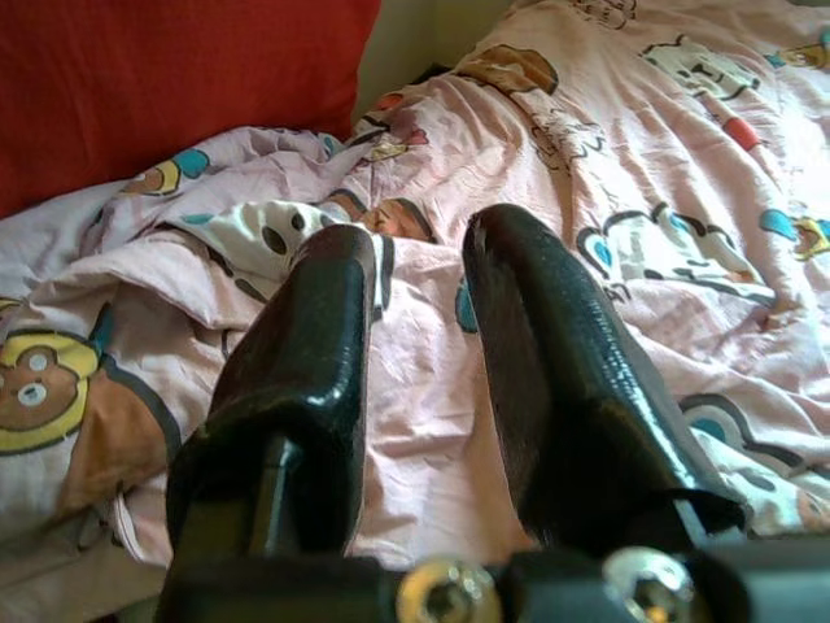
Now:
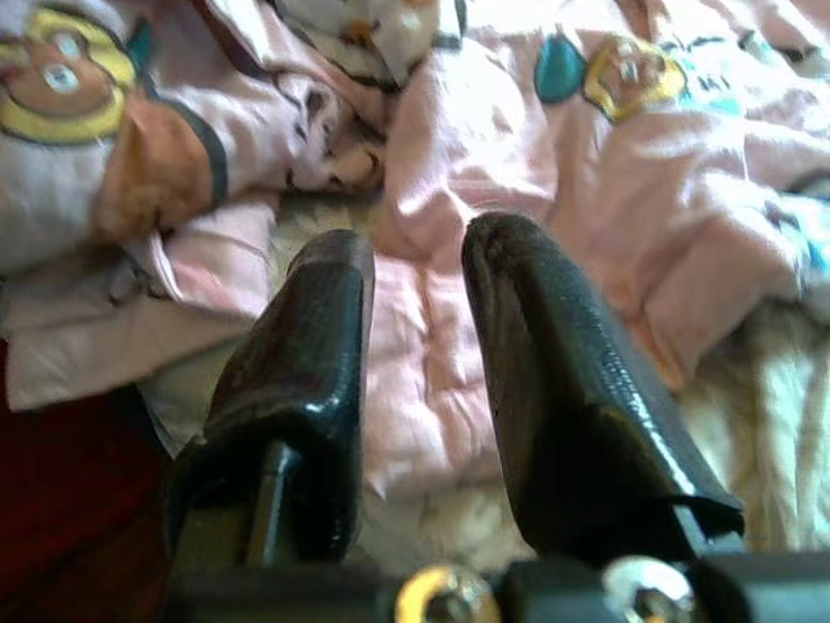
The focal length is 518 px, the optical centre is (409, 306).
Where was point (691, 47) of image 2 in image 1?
[608, 228]
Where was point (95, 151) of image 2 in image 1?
[62, 447]
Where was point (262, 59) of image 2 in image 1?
[210, 320]
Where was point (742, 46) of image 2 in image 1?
[654, 219]
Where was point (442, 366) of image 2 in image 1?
out of view
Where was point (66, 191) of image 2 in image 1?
[37, 487]
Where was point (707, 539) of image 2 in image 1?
on the gripper
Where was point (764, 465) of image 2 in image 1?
out of view
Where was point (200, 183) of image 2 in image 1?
[156, 453]
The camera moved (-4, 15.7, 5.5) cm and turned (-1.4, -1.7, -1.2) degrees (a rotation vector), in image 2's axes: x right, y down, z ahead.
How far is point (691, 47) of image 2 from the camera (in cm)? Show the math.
Same point in image 1: (608, 228)
Lens distortion: small
Without the rotation = (608, 228) rotated by (1.4, 1.7, 1.2) degrees = (628, 218)
Parallax in y = 218 - 47 = 171 px
Pixels from centre = 218 - 306 = -88 px
Depth = (focal length · move down - pixels from centre · move ahead) / parallax = (518 · 15.7 - (-88) · 5.5) / 171 = (8132.6 - (-484)) / 171 = 8616.6 / 171 = 50.4 cm
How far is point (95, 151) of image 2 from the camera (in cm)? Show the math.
Same point in image 1: (62, 447)
Lens distortion: small
Without the rotation = (62, 447) rotated by (1.4, 1.7, 1.2) degrees = (83, 424)
Parallax in y = 424 - 151 = 273 px
Pixels from centre = 424 - 306 = 118 px
Depth = (focal length · move down - pixels from centre · move ahead) / parallax = (518 · 15.7 - 118 · 5.5) / 273 = (8132.6 - 649) / 273 = 7483.6 / 273 = 27.4 cm
